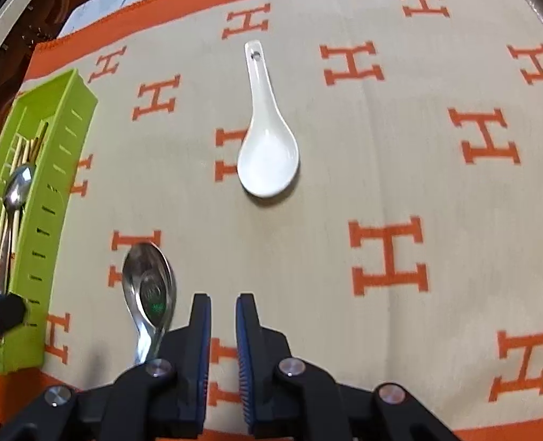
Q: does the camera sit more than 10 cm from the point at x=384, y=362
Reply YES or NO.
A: YES
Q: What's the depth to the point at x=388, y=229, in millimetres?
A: 187 mm
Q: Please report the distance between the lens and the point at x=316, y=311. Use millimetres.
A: 182 mm
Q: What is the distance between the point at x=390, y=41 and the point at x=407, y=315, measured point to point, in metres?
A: 0.208 m
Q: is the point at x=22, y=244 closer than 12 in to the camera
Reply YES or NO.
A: YES
